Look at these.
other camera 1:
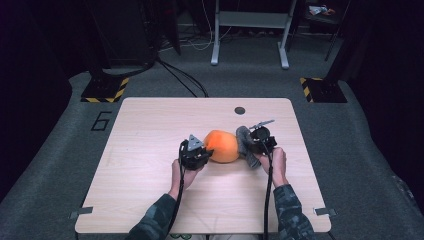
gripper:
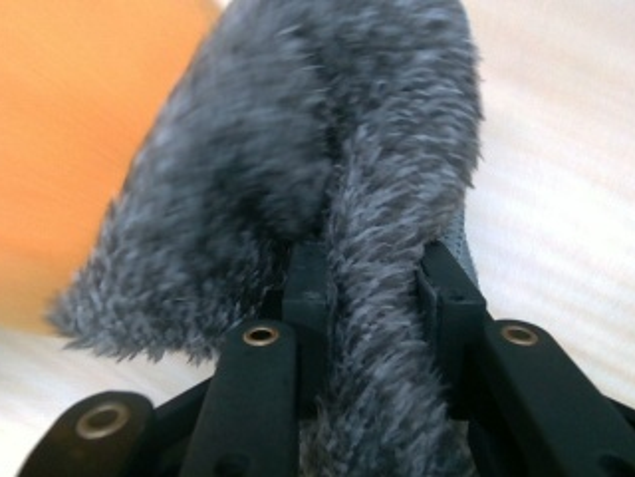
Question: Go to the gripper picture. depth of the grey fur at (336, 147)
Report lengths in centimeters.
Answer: 9.8

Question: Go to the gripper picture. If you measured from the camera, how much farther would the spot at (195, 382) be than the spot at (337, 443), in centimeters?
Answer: 7.6

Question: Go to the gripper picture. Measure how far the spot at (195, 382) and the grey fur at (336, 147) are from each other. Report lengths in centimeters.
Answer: 10.1

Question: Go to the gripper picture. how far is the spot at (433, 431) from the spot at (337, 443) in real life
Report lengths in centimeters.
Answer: 1.7

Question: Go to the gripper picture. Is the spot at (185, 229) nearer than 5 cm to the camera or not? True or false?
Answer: False

